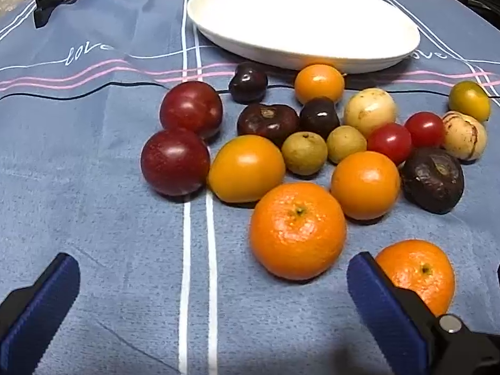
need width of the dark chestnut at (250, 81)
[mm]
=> Around 27mm
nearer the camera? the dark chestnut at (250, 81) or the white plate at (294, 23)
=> The dark chestnut
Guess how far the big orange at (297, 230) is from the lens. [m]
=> Around 0.13m
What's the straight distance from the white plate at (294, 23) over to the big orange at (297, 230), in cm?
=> Around 29cm
